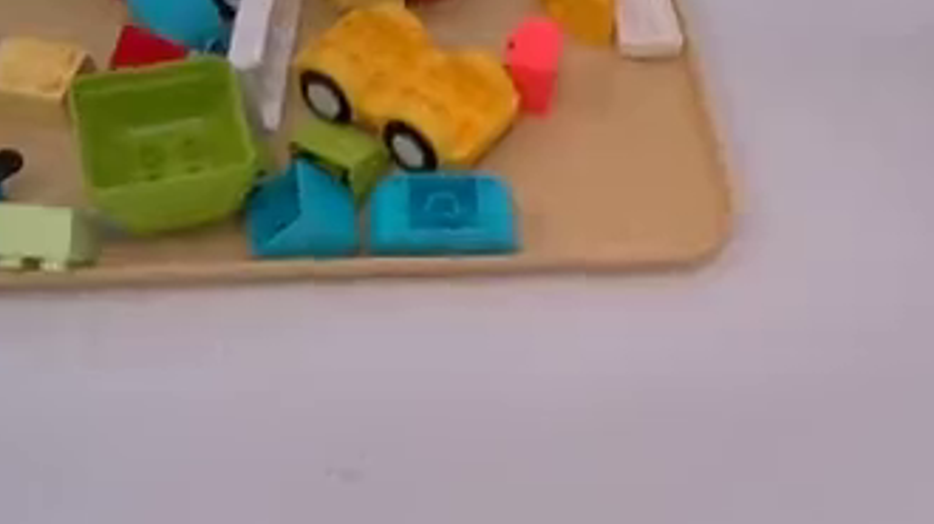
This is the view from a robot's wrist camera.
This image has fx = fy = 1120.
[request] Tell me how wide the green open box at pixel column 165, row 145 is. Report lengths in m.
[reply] 0.073 meters
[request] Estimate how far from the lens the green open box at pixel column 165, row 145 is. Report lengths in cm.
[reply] 46.7 centimeters
